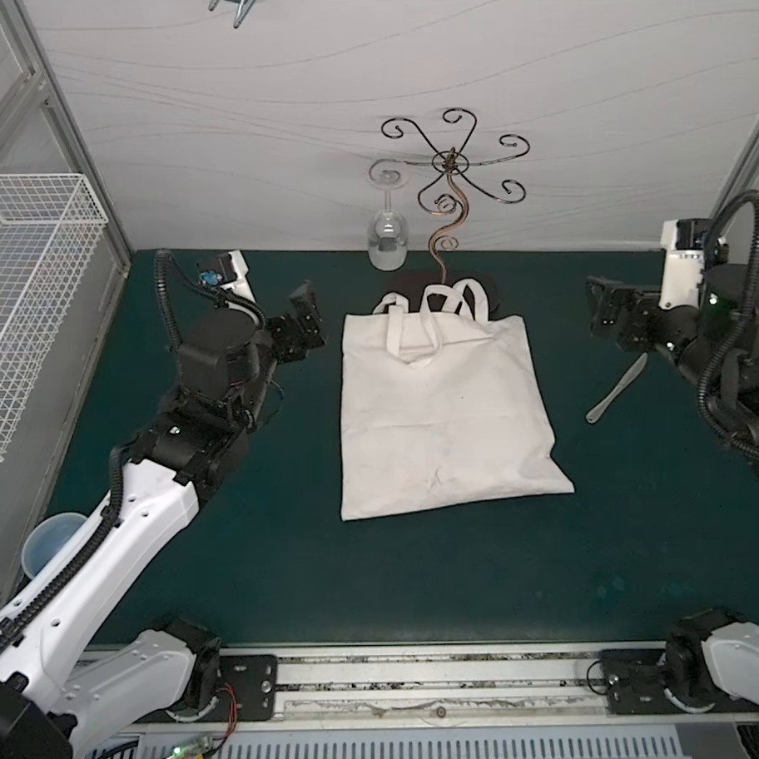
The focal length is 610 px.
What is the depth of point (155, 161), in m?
1.083
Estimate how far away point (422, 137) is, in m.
0.957
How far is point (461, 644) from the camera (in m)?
0.792
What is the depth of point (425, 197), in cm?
85.6
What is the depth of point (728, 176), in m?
1.139
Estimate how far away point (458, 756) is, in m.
0.712
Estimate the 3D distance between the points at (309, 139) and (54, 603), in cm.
84.7
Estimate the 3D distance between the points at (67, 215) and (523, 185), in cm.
60.3
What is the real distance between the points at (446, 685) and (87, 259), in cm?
70.4
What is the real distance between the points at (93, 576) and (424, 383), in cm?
62.5
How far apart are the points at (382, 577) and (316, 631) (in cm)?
11.1
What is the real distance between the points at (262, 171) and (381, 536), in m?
0.652
